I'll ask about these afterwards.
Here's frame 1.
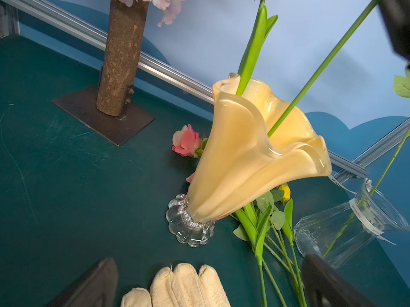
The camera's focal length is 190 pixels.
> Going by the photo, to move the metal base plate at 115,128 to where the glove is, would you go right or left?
right
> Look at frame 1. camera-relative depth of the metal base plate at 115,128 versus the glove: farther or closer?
farther
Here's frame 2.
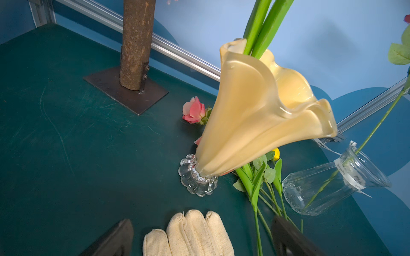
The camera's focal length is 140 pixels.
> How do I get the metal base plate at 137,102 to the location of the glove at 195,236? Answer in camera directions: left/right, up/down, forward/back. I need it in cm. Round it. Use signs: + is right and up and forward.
+14, -22, -11
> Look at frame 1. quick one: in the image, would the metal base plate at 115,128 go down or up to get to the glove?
down
